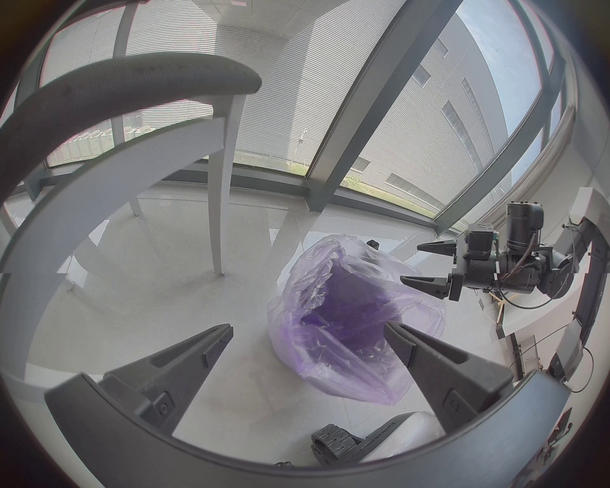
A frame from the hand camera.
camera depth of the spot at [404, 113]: 53.8cm
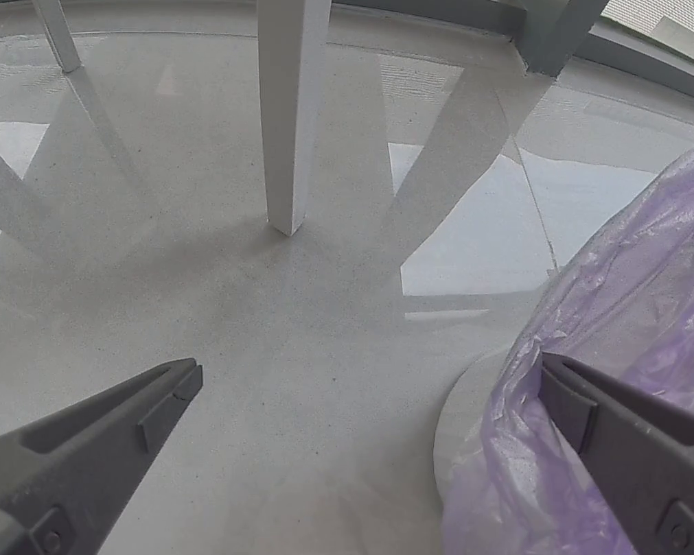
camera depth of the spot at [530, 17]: 40.7cm
